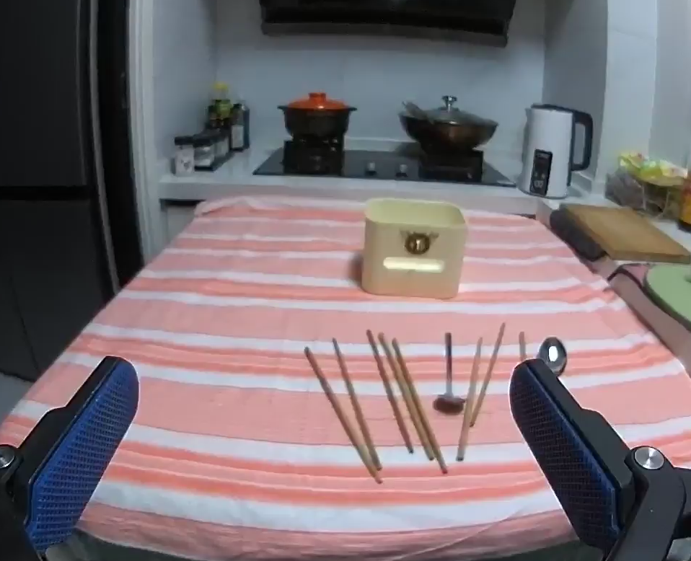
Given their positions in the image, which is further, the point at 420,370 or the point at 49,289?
the point at 49,289

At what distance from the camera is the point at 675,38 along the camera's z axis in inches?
34.37

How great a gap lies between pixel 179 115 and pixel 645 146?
4.791ft

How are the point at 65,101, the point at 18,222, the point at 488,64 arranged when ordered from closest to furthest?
1. the point at 65,101
2. the point at 18,222
3. the point at 488,64

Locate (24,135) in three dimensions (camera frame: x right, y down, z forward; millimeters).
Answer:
(-953, -407, 1017)

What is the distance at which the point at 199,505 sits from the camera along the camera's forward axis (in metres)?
0.345

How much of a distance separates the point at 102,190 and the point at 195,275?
0.553 meters

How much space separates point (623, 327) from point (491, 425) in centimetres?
34.1

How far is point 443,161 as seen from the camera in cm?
134.7

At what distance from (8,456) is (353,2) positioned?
1555mm

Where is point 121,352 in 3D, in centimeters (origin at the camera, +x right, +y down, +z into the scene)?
(-29.6, 10.3, 53.6)

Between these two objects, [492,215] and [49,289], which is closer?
[492,215]

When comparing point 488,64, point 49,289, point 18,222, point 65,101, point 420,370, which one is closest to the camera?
point 420,370

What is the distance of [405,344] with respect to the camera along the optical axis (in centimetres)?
60.1

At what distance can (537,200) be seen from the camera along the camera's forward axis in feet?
3.644

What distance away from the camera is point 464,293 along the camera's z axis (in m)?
0.741

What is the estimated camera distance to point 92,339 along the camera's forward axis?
1.812ft

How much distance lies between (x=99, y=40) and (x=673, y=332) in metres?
1.357

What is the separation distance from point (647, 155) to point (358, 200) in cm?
93.7

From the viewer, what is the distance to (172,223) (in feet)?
3.893

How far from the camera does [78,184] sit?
107.7 centimetres

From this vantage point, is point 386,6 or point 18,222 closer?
point 18,222

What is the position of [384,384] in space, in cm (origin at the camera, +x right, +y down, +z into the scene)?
(4.7, 12.5, 52.3)
